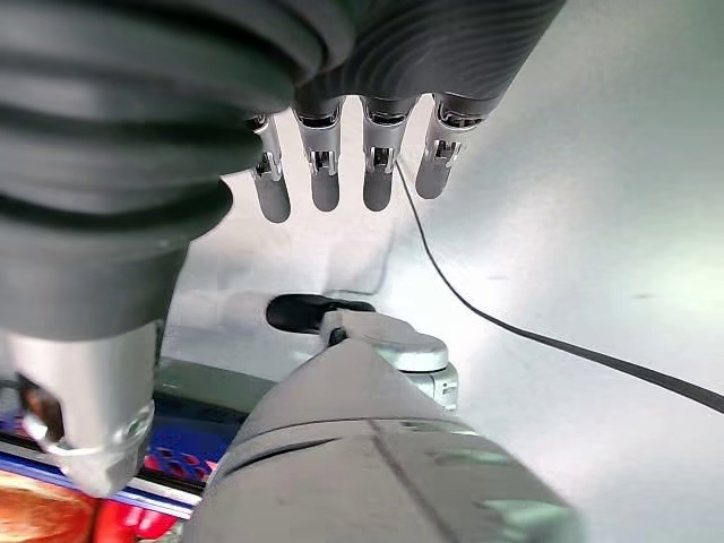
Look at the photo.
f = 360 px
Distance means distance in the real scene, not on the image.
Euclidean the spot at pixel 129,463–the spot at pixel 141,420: 1.6 cm
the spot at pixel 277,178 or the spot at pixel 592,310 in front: the spot at pixel 277,178
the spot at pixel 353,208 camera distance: 62.8 cm
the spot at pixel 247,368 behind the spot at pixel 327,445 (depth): 49.5 cm
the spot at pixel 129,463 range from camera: 8.8 cm
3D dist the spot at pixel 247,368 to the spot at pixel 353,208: 33.7 cm
